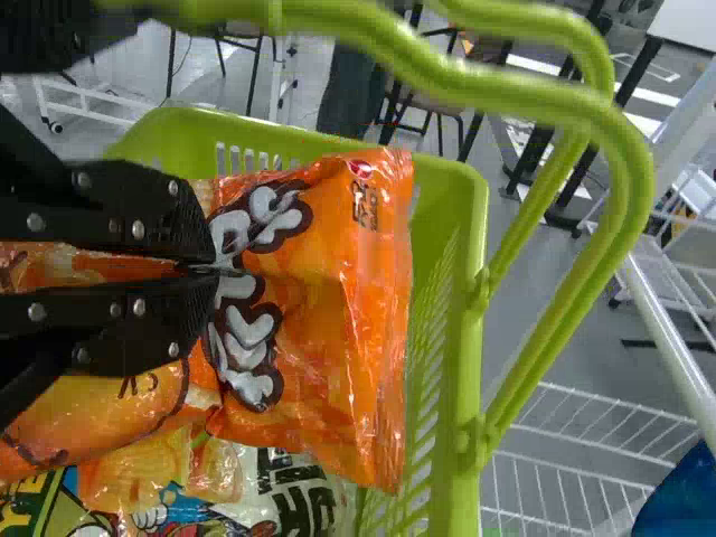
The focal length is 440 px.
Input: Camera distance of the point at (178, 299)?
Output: 5.6 inches
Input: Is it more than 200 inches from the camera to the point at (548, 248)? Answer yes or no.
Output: no
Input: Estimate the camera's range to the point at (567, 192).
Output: 94.5 inches
